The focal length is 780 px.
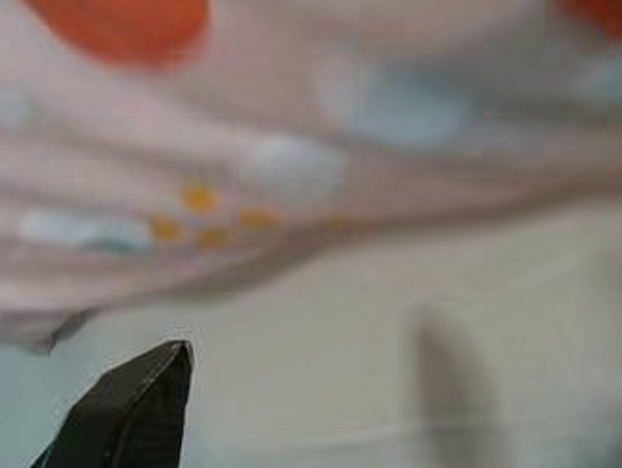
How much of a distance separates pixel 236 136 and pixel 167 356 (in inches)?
1.73

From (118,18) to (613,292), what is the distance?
12.3 cm

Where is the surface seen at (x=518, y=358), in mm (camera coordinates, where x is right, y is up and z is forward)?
(54, -32, 199)

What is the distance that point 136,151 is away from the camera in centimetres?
14.4

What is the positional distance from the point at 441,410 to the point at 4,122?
13.7 cm

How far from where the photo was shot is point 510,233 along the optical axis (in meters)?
0.191

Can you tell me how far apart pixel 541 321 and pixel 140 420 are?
0.426 ft

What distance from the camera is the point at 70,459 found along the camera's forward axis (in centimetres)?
8.0

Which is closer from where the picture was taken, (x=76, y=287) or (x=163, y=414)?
(x=163, y=414)

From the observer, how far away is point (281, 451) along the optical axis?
10.53 inches

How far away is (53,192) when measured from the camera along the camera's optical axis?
0.555ft

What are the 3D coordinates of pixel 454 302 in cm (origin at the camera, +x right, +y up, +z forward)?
(3.9, -1.9, 21.1)

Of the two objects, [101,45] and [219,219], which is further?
[219,219]

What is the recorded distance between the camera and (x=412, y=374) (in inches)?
8.82

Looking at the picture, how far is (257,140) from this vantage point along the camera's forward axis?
13.3 cm

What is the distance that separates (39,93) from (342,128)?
0.054m

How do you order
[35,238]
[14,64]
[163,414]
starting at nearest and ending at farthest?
[163,414]
[14,64]
[35,238]

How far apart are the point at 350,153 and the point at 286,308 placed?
0.418 ft

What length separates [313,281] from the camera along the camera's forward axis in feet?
0.796

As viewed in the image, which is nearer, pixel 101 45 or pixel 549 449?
pixel 101 45

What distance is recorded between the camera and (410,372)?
22.5cm

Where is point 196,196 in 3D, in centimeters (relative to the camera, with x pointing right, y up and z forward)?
(-2.3, 0.7, 15.8)

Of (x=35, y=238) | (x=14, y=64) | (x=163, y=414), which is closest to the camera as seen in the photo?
(x=163, y=414)
